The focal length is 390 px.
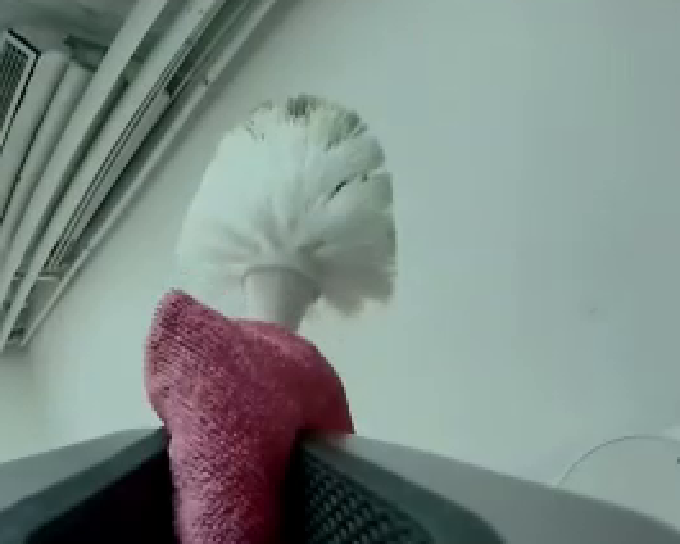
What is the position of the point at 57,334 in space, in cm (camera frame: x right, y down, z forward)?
(-214.7, 53.4, 246.8)

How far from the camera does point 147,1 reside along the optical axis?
1099 mm

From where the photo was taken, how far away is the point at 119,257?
2016 millimetres

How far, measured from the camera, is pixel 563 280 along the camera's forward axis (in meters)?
1.100

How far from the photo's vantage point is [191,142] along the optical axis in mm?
1708

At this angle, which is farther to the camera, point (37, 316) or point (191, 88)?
point (37, 316)

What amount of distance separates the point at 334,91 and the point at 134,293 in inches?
59.56

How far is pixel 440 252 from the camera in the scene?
49.39 inches

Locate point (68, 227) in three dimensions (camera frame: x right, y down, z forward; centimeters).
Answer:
(-155.4, -25.2, 186.1)

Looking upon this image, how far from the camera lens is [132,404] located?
6.682 feet

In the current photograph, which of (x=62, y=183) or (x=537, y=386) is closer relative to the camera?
(x=537, y=386)

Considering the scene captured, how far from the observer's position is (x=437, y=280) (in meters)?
1.263

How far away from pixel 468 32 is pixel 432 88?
223mm

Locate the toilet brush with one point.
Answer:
(291,211)

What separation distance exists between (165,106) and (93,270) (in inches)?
48.54

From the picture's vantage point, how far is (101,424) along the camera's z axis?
7.320ft

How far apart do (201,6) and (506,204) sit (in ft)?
4.148

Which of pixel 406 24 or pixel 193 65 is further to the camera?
pixel 193 65
